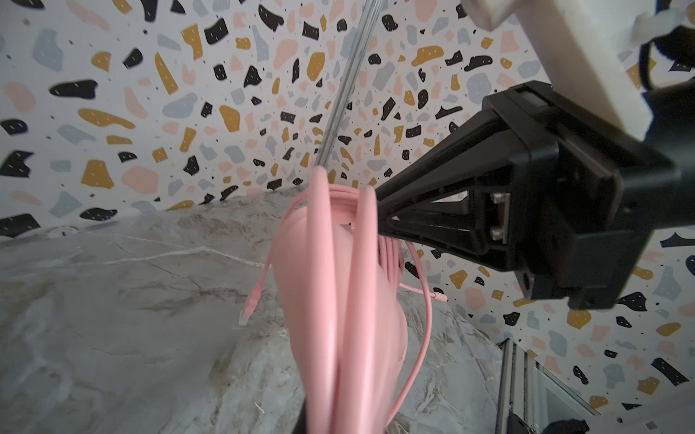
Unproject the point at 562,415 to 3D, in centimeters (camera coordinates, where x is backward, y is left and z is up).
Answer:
(-52.4, -47.7, -37.6)

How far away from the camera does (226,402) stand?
1.032 ft

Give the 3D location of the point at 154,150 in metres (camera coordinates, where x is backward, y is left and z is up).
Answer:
(-0.455, 0.352, 0.137)

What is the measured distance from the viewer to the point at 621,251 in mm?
82

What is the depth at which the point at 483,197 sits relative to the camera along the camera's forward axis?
11.6cm

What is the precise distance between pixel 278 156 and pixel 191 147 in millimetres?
236

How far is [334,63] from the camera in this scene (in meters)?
0.659

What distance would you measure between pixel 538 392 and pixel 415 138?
24.92 inches

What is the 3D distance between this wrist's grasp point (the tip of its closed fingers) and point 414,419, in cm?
40.0

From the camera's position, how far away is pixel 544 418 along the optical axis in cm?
49.5

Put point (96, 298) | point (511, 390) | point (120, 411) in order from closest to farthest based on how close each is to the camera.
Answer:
point (120, 411) → point (96, 298) → point (511, 390)

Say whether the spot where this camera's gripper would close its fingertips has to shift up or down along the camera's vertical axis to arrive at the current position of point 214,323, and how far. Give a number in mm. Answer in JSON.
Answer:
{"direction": "down", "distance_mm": 88}

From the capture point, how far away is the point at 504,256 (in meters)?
0.126

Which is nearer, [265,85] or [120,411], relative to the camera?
[120,411]

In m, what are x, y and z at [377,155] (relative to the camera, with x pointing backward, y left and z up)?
(-0.742, -0.105, 0.207)

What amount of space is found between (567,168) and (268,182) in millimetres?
713

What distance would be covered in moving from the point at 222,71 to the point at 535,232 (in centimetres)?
55.3

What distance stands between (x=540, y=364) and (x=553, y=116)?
2.474 ft

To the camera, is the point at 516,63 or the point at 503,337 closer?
the point at 516,63

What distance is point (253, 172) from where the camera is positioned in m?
0.662

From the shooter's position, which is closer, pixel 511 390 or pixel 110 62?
pixel 110 62

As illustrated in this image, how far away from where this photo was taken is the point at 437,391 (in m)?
0.446

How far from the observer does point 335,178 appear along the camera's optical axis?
2.771ft

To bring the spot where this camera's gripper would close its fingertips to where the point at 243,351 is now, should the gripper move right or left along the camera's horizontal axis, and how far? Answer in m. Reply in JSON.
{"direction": "left", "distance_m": 0.149}

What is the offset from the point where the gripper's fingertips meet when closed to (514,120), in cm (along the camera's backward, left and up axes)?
(-1.4, -7.7, 9.5)

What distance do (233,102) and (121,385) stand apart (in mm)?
482

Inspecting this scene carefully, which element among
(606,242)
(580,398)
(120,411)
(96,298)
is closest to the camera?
(606,242)
